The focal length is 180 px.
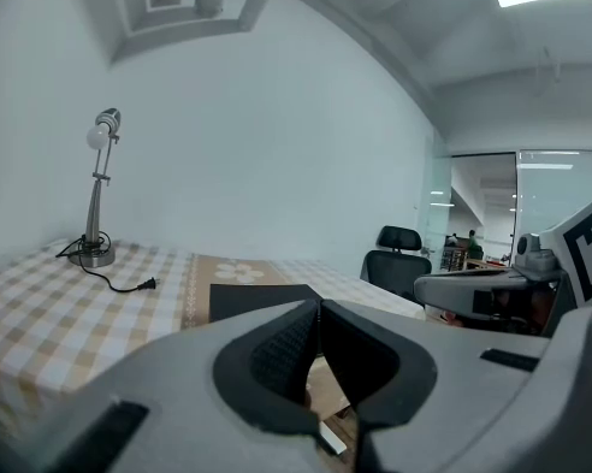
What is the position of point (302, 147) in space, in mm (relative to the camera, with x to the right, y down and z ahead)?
(28, -459, 863)

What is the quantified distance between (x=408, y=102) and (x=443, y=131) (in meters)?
1.198

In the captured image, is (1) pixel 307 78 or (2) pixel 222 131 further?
(1) pixel 307 78

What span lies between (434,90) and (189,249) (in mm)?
3715

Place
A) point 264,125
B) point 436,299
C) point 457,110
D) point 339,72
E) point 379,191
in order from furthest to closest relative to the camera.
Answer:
point 457,110, point 379,191, point 339,72, point 264,125, point 436,299

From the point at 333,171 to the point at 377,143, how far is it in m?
0.500

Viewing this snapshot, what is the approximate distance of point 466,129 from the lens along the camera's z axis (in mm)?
1610

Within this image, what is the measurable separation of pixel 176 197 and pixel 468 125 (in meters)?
3.316

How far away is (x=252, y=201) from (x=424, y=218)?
1.776 meters

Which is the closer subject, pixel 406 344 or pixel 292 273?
pixel 406 344

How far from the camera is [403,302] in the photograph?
57.7 cm

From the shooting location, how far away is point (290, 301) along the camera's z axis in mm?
317

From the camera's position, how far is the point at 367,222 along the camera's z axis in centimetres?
120.7

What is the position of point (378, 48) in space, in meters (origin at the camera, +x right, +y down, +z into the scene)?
(0.811, -1.927, 1.155)

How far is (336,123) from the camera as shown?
93.2 cm

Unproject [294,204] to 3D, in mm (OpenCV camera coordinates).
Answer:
(-10, -164, 904)

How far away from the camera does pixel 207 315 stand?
1.216 feet

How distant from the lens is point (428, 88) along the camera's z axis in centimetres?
170.0

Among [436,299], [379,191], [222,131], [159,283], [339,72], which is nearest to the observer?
[436,299]

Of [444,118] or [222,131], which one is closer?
[222,131]

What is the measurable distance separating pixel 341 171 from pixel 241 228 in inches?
25.89

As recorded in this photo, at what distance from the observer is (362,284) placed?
28.88 inches

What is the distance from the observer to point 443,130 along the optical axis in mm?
1880
